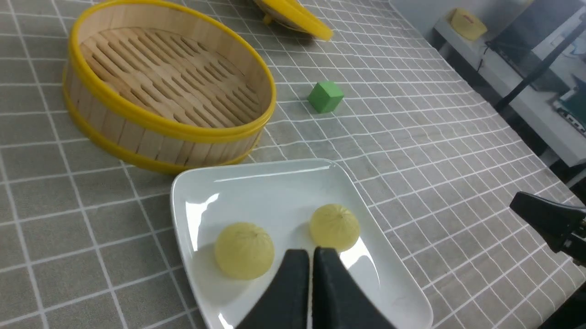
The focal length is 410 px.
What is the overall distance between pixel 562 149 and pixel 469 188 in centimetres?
60.0

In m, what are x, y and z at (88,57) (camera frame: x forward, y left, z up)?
(0.441, 0.220, 0.119)

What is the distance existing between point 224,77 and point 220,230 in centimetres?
21.6

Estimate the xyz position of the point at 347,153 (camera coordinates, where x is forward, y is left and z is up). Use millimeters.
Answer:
(617, -77, 25)

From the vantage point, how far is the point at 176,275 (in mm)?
352

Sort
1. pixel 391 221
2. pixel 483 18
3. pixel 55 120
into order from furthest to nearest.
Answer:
1. pixel 483 18
2. pixel 391 221
3. pixel 55 120

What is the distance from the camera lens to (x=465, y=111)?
0.971 metres

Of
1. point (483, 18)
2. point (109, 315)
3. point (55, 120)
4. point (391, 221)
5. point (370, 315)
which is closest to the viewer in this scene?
point (370, 315)

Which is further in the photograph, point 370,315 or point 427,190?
point 427,190

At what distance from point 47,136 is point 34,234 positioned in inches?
4.25

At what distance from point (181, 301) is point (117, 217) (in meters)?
0.094

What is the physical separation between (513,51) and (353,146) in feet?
3.194

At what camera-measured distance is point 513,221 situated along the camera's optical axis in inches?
28.10

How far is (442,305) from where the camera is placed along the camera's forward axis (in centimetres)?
49.2

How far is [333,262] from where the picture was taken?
0.350ft

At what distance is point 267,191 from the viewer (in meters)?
0.464

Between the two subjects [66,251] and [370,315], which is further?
[66,251]

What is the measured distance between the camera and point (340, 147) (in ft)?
2.026

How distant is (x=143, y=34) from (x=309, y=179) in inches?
10.62

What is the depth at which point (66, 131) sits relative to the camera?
39.9cm

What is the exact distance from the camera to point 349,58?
0.859 m

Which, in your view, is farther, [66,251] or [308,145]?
[308,145]

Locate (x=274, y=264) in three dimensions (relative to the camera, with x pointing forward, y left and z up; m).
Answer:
(0.402, 0.021, -0.092)
